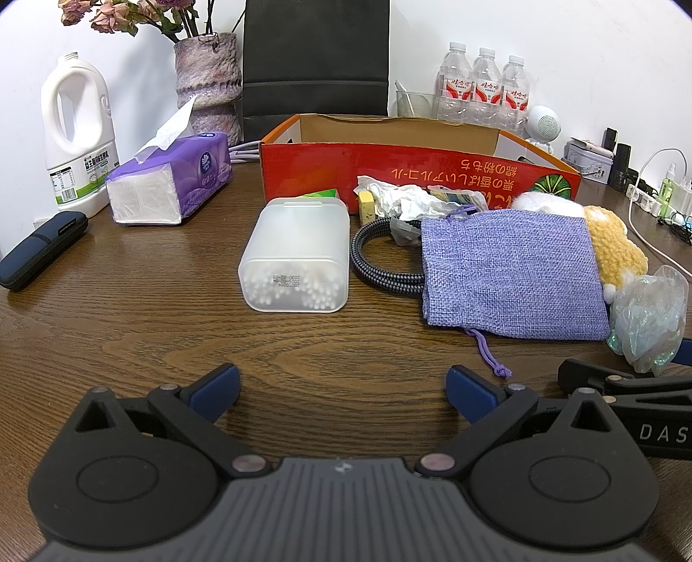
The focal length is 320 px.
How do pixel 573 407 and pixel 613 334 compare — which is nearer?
pixel 573 407

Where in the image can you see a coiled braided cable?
(376, 268)

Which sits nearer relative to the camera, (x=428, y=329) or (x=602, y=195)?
(x=428, y=329)

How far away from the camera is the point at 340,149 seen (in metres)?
0.26

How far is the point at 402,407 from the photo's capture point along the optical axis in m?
0.14

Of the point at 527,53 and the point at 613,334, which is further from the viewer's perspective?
the point at 527,53

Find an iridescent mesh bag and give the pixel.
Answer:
(649,315)

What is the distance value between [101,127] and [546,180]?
1.804 feet

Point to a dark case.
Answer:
(38, 250)

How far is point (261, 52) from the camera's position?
1.399 ft

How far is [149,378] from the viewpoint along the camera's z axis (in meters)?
0.15

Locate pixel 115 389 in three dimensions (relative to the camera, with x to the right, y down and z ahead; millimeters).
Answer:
(-129, 56, 142)

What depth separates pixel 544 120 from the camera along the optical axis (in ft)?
1.61

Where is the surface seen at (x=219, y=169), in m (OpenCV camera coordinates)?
(-0.152, -0.145, 0.349)

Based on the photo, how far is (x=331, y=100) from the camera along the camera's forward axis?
482mm

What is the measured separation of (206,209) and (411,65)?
1.645 feet

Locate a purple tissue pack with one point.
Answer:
[168,182]

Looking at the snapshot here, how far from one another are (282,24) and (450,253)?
0.50m

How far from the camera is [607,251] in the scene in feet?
0.60

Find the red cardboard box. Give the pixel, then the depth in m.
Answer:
(416,173), 0.272 m

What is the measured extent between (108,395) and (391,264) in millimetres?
201

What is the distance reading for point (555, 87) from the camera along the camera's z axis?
1.631 ft

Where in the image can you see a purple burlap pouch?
[511, 272]
